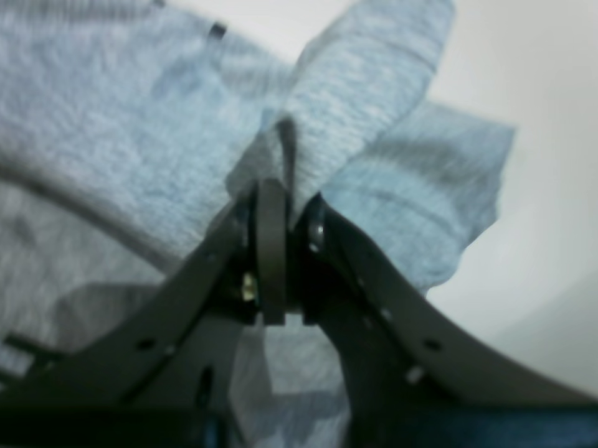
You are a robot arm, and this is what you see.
> Find the depth of point (578, 74). Use a full sentence.
In this image, the depth of point (578, 74) is roughly 10.0 inches.
> Estimate the distance from the camera to point (456, 301). Use a full sentence.
Point (456, 301) sits 8.9 inches from the camera.
> So how far away from us is point (167, 351) in this picture? Use a full sentence.
The distance from the camera to point (167, 351) comes out to 2.2 inches.
> camera to point (570, 52) distance pls
Use a full sentence.
The z-distance from the camera to point (570, 52) is 9.9 inches.
> How far back from the lens is point (544, 280)? Use a full sentence.
Judging by eye, point (544, 280) is 9.8 inches from the camera.
